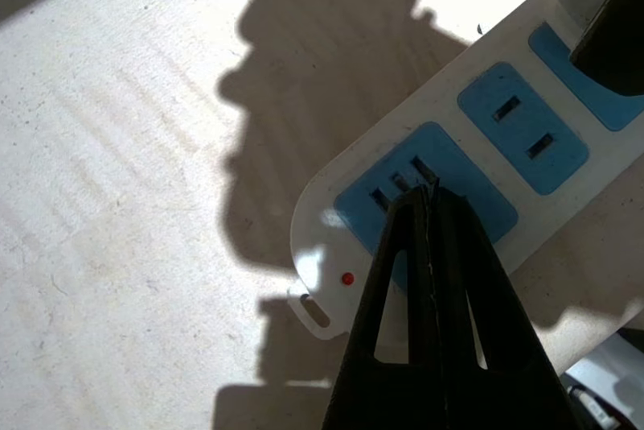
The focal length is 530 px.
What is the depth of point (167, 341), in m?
0.169
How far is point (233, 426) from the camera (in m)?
0.167
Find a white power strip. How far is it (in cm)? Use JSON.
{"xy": [329, 254], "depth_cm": 14.5}
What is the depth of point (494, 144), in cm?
14.6
